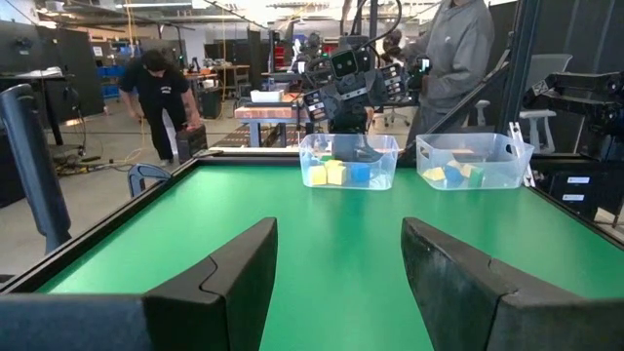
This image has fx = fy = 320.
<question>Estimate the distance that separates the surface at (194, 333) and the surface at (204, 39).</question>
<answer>5142 mm</answer>
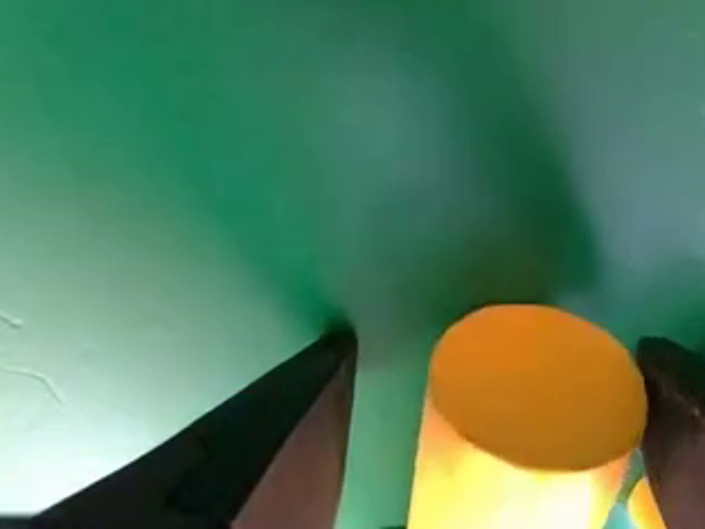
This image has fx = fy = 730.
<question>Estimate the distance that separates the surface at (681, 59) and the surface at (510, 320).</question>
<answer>41 mm</answer>
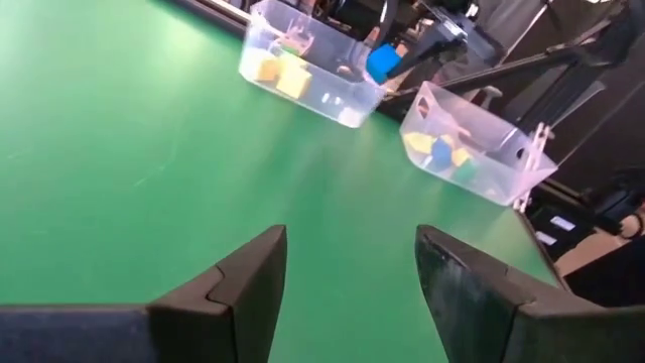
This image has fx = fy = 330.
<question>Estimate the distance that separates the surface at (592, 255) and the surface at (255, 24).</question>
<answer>2411 mm</answer>
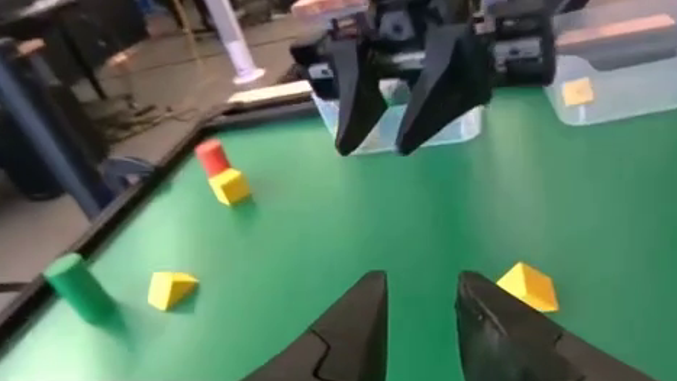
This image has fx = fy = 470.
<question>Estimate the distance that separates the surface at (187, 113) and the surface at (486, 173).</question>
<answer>3510 mm</answer>
